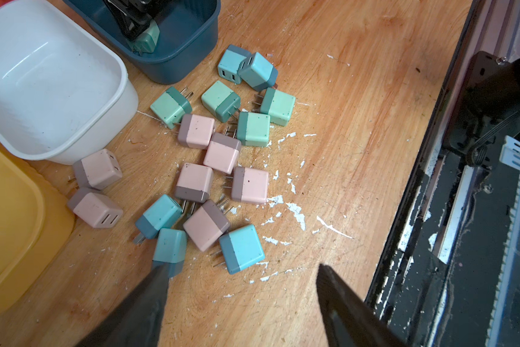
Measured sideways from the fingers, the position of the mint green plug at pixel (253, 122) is 2.0 cm to the right.
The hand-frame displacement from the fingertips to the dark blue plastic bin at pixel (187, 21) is 9.6 cm to the left, 13.2 cm up and 37.5 cm forward.
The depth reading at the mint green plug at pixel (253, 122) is 28.4 cm.
